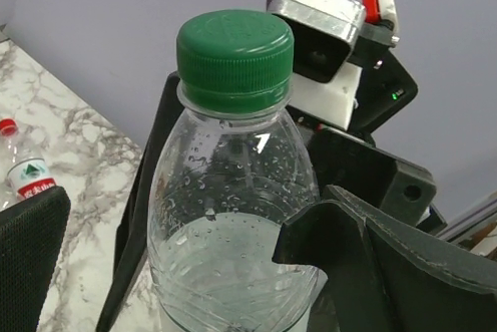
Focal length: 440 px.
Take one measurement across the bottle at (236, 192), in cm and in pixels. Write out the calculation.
Physical size ≈ 5.4 cm
Endpoints: (151, 191), (317, 193)
Size in pixels = √((317 − 151)² + (193 − 191)²) = 166 px
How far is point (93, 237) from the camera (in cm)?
75.3
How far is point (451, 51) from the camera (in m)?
0.78
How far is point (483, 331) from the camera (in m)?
0.06
